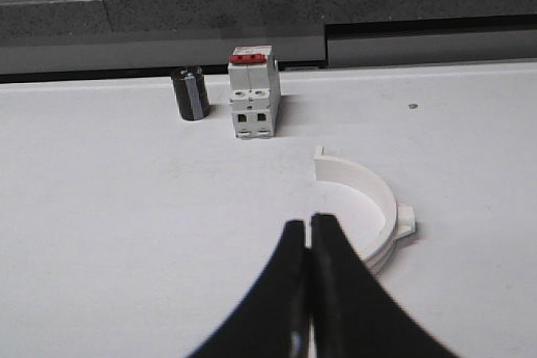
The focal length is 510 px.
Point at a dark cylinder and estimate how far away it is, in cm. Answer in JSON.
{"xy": [188, 78], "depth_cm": 48.2}
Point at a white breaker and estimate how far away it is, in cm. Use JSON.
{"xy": [252, 66], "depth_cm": 44.6}
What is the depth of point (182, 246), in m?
0.36
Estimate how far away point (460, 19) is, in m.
0.56
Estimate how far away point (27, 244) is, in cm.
37.0
